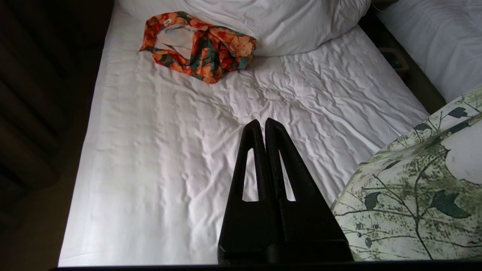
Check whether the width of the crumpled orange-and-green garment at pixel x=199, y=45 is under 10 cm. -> No
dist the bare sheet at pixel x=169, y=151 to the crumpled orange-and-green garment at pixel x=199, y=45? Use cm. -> 39.9 cm
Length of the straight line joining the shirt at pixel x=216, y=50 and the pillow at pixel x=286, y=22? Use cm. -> 29.6 cm
